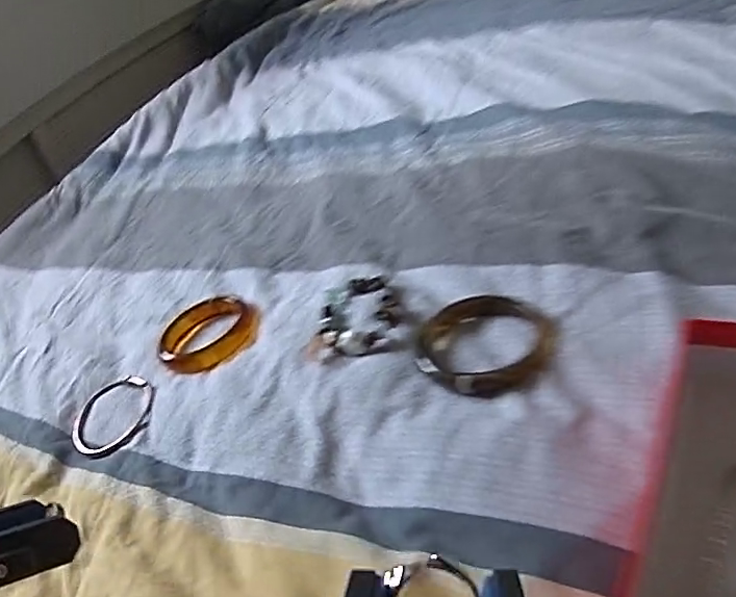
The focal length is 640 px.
what is distance of point (614, 546) to the camera
Answer:
Looks like 23.2 centimetres.
Would you say point (175, 237) is behind point (402, 472), depth-wise, from the camera's view? True or false?
Answer:
True.
Give me the range from the camera to point (611, 482).
Answer:
Close to 25.7 centimetres.
Range to point (539, 560)?
Answer:
About 23.8 centimetres from the camera.
How far off is point (402, 472) from point (279, 346)?
Answer:
Somewhere around 14.6 centimetres.
Distance between point (175, 237) and point (611, 482) please
Answer:
I get 48.9 centimetres.
